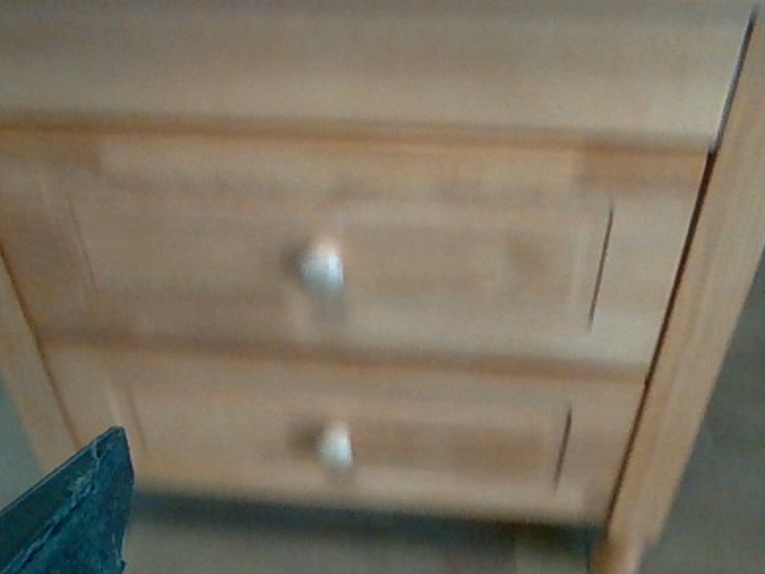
sideways offset the round pale knob near (338, 458) vs gripper
Give it in mm.
left 34 mm
Tell me the along-axis distance from the gripper's tips to the drawer near (367, 247). Give it in mm.
about 295 mm
How big a vertical shift, in the gripper frame, aims the gripper at the round pale knob near (338, 458) in mm?
down 298 mm
How far does the hand need to go straight ahead to be even with the round pale knob near (338, 458) in mm?
about 313 mm
Lateral offset, tool tip to the drawer near (367, 247) in mm?
left 13 mm
